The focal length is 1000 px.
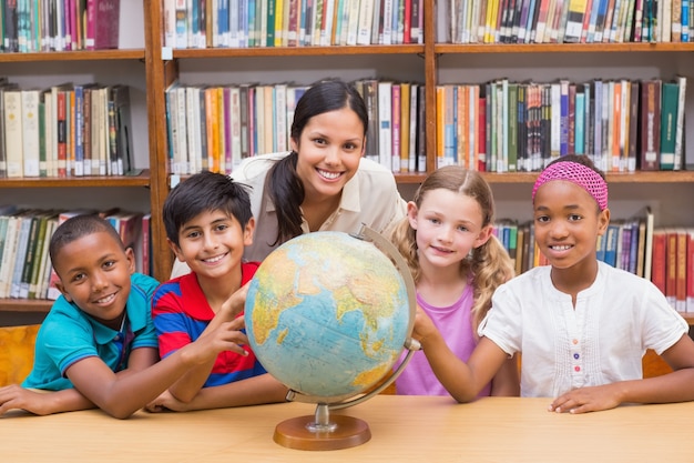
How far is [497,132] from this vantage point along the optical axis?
13.3 ft

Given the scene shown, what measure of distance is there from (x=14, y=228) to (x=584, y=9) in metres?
2.54

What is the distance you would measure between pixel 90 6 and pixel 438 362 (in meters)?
2.60

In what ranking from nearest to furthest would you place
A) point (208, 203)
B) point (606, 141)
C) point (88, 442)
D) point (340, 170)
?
point (88, 442) < point (208, 203) < point (340, 170) < point (606, 141)

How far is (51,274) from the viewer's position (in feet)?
14.0

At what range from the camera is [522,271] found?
13.7ft

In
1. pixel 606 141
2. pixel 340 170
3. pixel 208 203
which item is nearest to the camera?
pixel 208 203

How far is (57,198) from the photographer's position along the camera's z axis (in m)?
4.61

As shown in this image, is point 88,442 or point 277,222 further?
point 277,222

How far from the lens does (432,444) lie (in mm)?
2018

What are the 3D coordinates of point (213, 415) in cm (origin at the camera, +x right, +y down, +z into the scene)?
(-30, 41, 222)

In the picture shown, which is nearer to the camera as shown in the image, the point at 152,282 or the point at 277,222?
the point at 152,282

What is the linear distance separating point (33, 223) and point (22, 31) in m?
0.81

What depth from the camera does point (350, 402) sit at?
205cm

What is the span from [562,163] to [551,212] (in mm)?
135

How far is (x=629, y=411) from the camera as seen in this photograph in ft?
7.24

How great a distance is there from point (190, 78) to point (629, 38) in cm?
187

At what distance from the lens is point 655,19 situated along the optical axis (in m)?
3.92

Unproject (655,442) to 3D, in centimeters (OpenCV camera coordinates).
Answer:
(62, 42, 202)

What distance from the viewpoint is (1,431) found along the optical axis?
7.02 feet

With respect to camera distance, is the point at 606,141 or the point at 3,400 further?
the point at 606,141

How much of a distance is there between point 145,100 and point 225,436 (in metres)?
2.64

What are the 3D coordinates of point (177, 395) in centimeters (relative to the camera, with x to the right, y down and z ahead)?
(-38, 36, 223)
